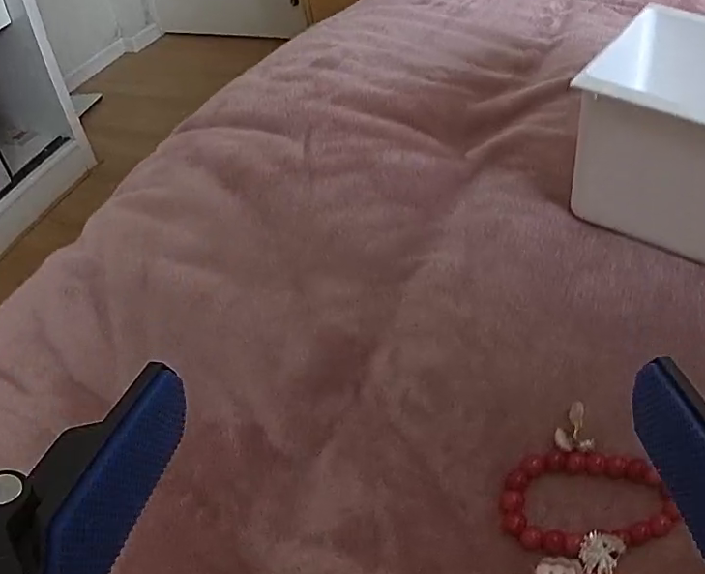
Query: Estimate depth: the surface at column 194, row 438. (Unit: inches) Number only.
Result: 10.7
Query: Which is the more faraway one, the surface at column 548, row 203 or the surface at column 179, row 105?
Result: surface at column 179, row 105
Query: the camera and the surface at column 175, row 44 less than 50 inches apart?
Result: No
